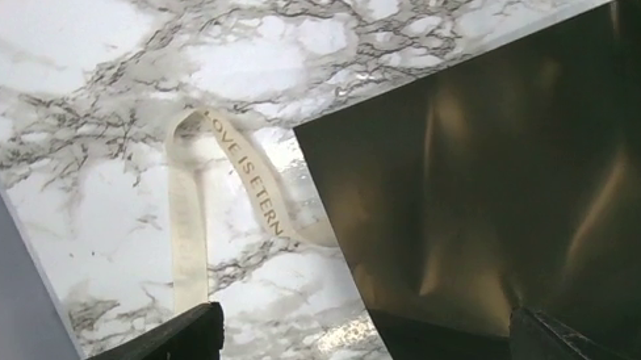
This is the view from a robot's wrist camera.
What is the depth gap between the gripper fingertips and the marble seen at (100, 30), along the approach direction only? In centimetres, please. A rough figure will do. About 25 cm.
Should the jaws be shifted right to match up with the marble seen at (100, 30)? No.
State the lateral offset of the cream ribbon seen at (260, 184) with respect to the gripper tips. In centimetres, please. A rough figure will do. Left: 8 cm.
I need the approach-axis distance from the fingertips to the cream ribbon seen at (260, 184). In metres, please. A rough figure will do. About 0.18 m.
